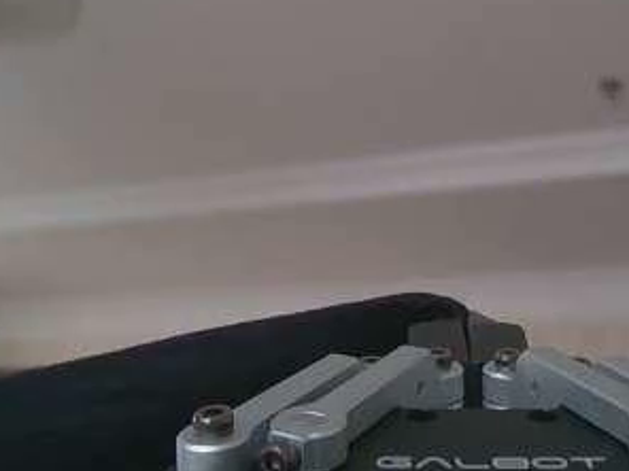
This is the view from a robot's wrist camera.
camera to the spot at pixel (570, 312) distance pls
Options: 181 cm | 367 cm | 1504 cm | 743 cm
367 cm
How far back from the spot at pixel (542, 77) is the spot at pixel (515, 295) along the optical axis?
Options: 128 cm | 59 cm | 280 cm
128 cm
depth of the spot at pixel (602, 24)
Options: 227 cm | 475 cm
227 cm
